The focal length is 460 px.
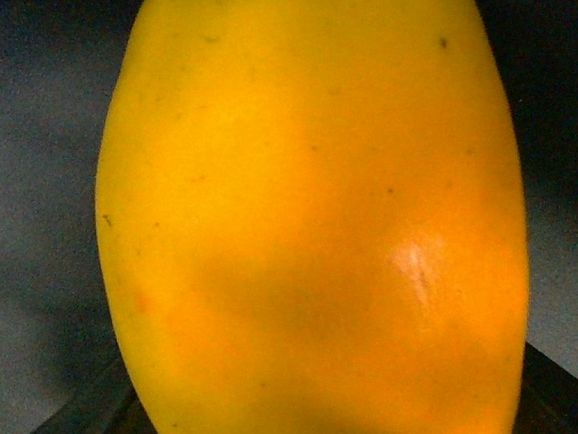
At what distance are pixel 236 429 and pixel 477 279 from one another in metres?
0.037

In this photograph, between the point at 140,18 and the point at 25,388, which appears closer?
the point at 140,18

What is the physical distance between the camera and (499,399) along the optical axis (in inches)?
2.52

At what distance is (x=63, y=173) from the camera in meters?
0.101

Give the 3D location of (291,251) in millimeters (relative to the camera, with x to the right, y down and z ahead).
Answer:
(0, 4, 55)

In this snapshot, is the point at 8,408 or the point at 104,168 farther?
the point at 8,408

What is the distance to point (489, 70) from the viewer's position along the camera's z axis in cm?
6.2

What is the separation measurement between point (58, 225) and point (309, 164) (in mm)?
75

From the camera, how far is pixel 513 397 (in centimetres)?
6.6

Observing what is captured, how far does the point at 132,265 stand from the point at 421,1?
0.051 metres

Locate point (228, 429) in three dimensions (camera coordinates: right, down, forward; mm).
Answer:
(-8, 28, 60)

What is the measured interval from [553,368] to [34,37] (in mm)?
115

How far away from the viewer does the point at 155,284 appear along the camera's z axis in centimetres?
6.0

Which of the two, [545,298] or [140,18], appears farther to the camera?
[545,298]

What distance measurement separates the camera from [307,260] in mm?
55

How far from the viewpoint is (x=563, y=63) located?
0.095 meters

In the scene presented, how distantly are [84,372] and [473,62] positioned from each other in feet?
0.362

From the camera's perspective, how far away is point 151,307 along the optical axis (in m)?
0.061

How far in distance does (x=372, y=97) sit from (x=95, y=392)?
59 mm

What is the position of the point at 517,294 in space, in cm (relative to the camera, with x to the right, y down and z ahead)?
(3.2, 1.1, 6.4)

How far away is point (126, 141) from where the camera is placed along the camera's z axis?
0.061 meters
